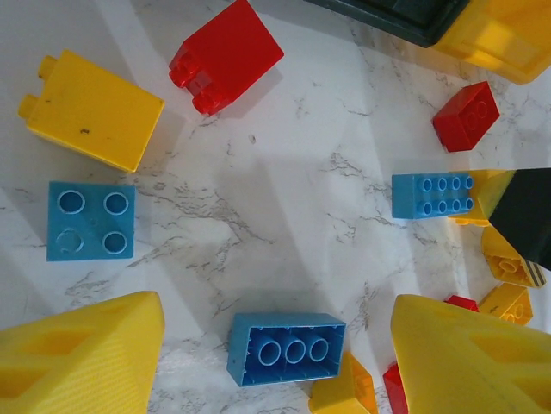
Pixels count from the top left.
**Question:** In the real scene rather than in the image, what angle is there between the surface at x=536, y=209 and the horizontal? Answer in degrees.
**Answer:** 87

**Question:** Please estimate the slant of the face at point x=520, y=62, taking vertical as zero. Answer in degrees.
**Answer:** 52

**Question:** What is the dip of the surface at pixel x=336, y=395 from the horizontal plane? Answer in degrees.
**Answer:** 83

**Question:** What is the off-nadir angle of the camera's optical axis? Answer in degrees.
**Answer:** 29

